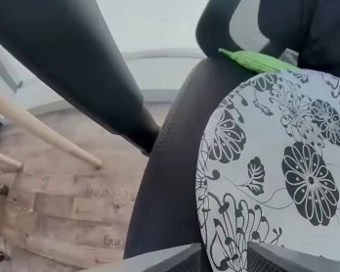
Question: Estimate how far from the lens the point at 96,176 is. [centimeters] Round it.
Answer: 69 centimeters.

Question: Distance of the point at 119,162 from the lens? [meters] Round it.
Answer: 0.71 meters.

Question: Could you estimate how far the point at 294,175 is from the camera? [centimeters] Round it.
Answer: 11 centimeters.

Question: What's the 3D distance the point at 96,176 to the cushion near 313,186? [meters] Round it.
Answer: 0.78 meters.

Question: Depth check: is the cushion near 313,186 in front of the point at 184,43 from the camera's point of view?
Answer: Yes.

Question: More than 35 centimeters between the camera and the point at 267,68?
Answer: No.

